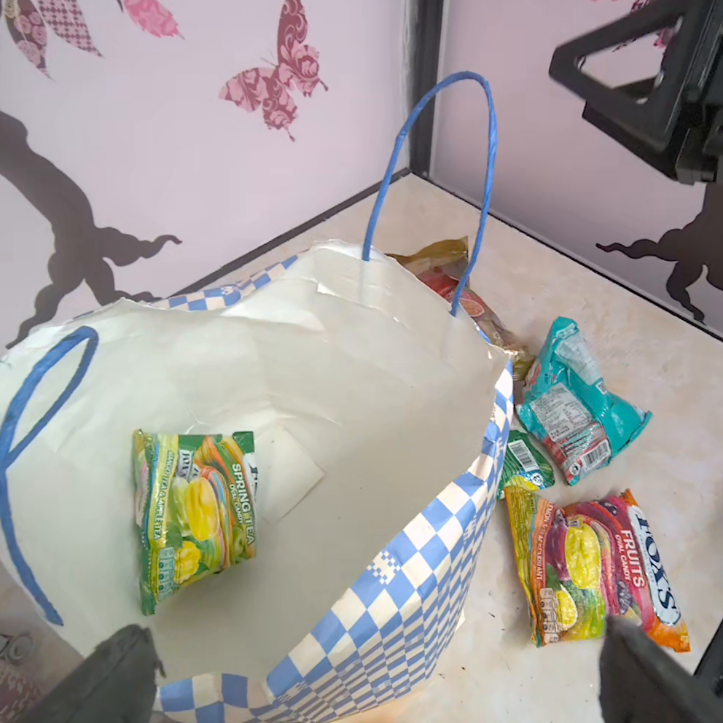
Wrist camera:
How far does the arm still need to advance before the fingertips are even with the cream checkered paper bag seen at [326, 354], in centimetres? 33.4 centimetres more.
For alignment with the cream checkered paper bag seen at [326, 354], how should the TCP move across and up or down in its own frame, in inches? It's 1.5 inches left and 3.6 inches down in the gripper's frame.
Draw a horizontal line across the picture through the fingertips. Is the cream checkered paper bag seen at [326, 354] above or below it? In the picture, the cream checkered paper bag seen at [326, 354] is above the fingertips.
